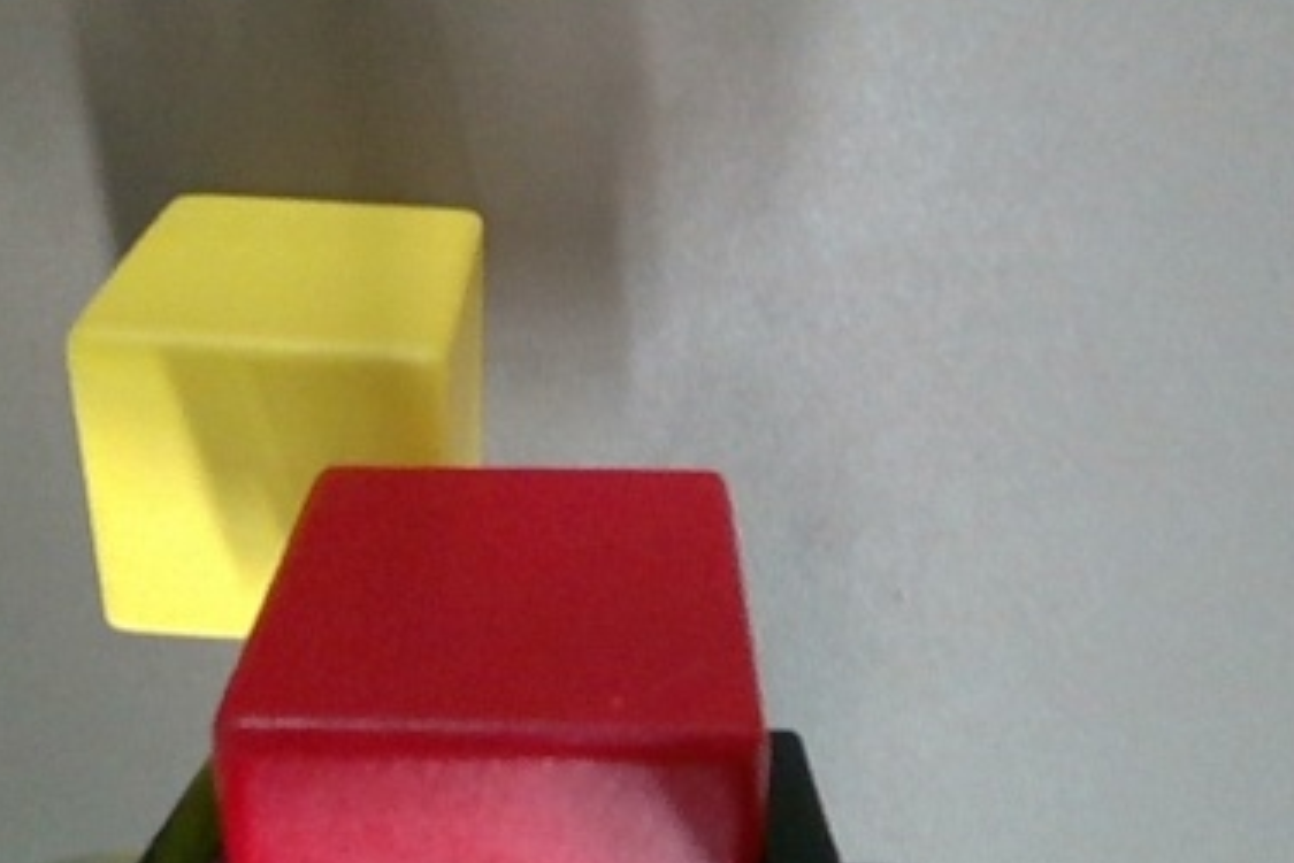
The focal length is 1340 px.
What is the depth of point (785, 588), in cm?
25.0
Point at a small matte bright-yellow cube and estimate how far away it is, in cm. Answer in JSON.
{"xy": [267, 343], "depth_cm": 16.7}
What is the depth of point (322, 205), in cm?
20.8
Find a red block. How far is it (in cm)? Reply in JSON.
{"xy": [491, 716], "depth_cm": 11.8}
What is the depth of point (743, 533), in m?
0.24
